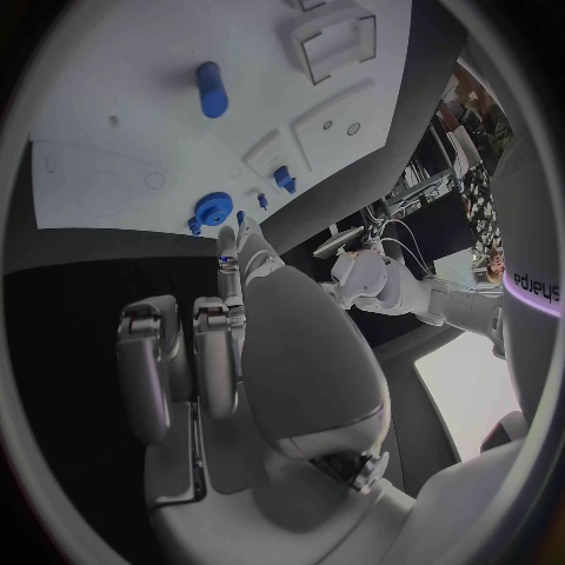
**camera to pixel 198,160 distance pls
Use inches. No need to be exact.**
6 in from the camera.

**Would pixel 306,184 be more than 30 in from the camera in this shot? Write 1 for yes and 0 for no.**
0

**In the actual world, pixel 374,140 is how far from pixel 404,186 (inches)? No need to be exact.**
They're about 75 in apart.

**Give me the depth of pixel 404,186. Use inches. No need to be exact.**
It's 55 in away.

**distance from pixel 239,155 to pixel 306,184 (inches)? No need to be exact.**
6 in or so.

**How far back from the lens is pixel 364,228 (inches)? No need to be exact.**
Around 65 in.

